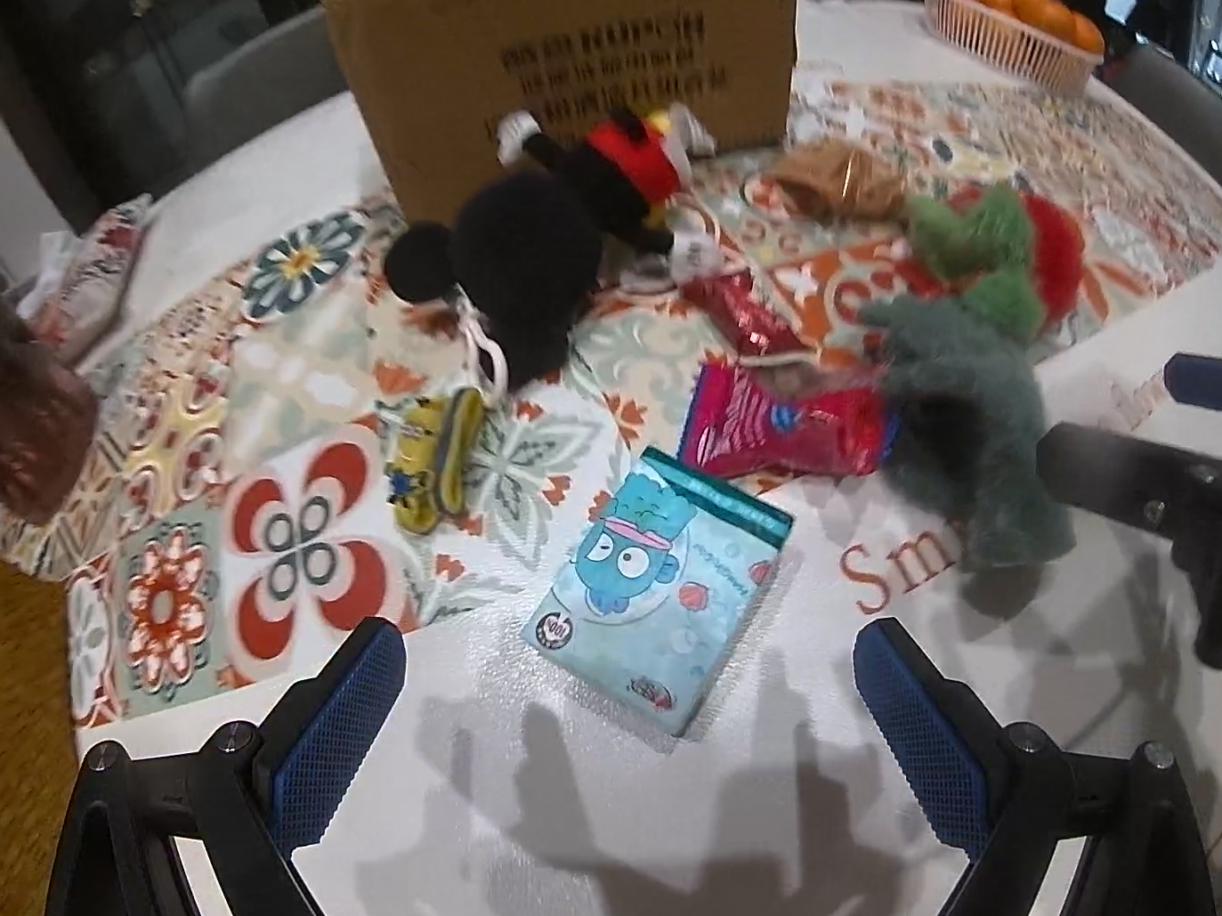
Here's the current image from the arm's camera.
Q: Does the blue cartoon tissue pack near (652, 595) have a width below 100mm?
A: yes
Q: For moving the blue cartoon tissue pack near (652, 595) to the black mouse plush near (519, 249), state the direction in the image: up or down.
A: up
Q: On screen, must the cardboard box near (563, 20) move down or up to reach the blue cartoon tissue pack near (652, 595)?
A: down
